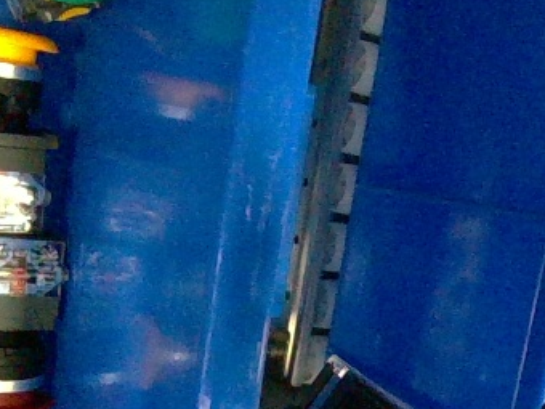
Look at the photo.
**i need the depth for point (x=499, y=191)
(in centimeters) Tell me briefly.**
The camera sees point (x=499, y=191) at a depth of 27.1 cm.

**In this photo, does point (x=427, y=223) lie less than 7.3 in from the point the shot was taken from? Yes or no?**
no

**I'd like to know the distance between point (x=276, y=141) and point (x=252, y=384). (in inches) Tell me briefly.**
Between point (x=276, y=141) and point (x=252, y=384), the distance is 2.4 in.

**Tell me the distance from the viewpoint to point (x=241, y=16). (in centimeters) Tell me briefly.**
The distance from the camera to point (x=241, y=16) is 15.7 cm.

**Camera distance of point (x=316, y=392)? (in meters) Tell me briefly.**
Relative to the camera, point (x=316, y=392) sits at a depth of 0.121 m.

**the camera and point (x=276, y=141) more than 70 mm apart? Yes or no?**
yes

